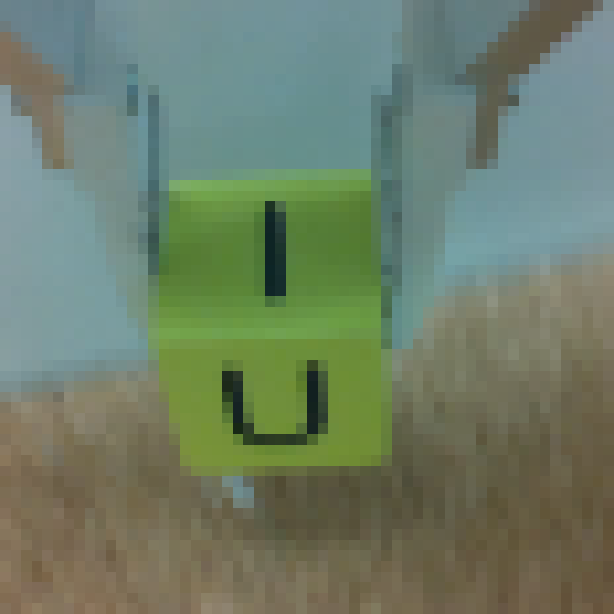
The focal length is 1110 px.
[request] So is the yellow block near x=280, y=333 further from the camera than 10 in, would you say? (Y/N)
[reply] N
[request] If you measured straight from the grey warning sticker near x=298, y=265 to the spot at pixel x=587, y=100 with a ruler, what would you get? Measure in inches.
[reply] I'd need a view that shows the grey warning sticker, and this one doesn't.
